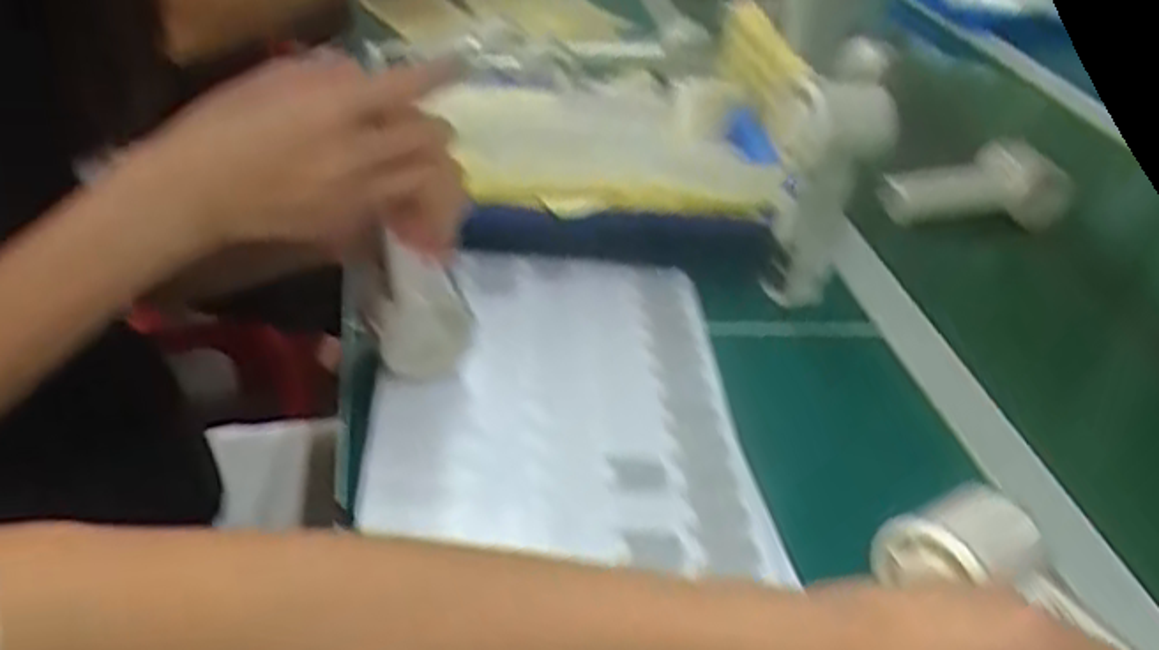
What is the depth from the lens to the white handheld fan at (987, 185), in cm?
88.2
